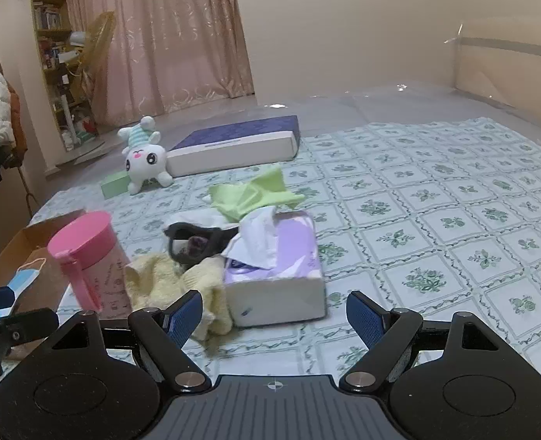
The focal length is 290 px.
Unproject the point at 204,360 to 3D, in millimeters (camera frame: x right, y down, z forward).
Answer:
(-68, 144, 268)

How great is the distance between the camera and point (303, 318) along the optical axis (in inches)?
11.30

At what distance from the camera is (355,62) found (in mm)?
1359

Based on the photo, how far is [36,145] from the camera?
1.42 meters

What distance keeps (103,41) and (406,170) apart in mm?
1923

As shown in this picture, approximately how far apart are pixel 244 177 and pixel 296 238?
37.6 centimetres

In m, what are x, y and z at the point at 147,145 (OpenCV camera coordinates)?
(-0.315, -0.190, 0.680)

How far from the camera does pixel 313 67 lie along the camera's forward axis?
1373 mm

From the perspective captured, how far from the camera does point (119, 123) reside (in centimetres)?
215.0

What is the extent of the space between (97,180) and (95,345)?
100.3 centimetres

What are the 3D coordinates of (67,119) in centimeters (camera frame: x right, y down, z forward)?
(-136.1, -67.7, 150.8)

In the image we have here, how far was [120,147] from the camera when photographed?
4.308 ft

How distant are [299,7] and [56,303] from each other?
1.57 meters

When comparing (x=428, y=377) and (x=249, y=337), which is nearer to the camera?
(x=428, y=377)

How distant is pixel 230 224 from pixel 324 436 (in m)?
0.31

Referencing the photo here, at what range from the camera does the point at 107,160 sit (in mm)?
1110

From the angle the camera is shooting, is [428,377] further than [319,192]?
No

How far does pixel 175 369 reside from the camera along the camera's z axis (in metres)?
0.06

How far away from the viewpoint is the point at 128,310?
1.030ft

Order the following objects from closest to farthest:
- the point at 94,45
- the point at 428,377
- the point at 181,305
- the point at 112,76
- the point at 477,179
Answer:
the point at 428,377
the point at 181,305
the point at 477,179
the point at 94,45
the point at 112,76

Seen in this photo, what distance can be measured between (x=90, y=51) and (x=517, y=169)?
2198mm

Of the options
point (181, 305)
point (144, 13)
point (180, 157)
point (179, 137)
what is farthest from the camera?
point (144, 13)

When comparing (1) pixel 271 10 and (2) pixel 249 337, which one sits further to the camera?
(1) pixel 271 10
